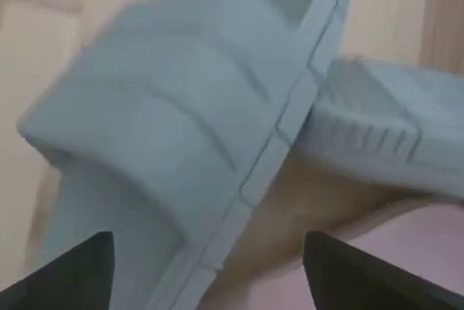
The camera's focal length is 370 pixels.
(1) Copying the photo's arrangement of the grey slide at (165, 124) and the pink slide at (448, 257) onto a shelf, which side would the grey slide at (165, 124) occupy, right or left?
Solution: left
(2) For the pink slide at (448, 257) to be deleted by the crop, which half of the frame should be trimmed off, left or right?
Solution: right
